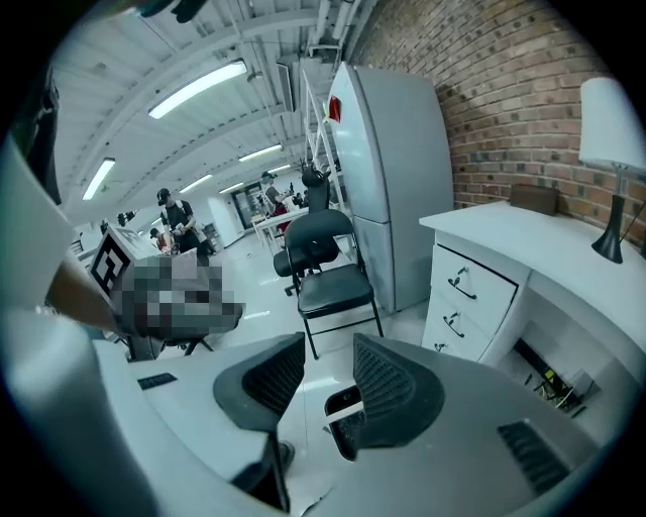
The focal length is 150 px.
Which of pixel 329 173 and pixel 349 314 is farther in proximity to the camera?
pixel 329 173

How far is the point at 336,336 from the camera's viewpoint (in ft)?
3.256

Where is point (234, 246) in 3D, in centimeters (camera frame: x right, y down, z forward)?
(-314.3, -47.9, 475.8)

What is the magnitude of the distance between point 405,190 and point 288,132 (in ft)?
13.626

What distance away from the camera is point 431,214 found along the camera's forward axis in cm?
75.5

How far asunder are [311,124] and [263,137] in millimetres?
2490

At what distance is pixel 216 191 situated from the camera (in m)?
3.942

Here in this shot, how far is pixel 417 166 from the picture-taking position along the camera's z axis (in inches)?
25.07

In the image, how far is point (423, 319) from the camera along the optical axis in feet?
2.936

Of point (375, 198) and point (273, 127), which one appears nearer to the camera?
point (375, 198)

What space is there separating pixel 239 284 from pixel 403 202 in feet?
7.772

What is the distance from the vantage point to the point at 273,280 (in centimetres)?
202.7

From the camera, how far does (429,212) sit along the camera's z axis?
0.747 metres

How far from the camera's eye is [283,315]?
1.336 metres

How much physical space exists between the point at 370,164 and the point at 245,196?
475.9 cm

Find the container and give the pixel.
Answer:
(341, 405)

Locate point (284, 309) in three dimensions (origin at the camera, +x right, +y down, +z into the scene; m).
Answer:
(-0.411, 0.475, 1.418)

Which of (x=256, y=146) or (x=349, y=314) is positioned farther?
(x=256, y=146)
